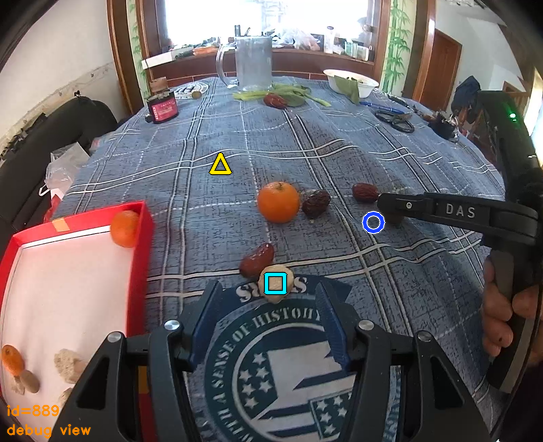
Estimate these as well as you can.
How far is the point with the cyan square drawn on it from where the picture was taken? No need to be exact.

About 13 centimeters

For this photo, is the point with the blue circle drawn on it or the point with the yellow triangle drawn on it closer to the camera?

The point with the blue circle drawn on it

